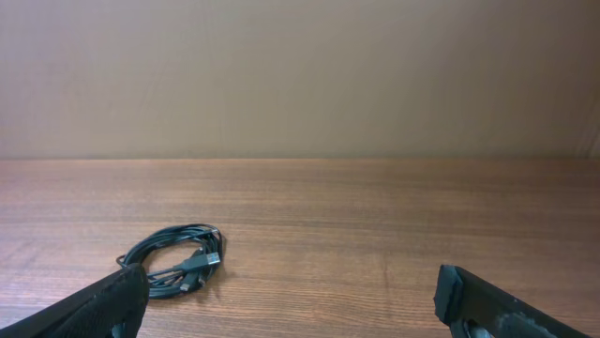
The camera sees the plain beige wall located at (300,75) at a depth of 58.2 centimetres.
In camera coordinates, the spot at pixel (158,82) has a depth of 61.1 centimetres.
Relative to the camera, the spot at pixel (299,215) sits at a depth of 45.1 centimetres.
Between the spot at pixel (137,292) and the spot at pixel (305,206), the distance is 39.2 centimetres.
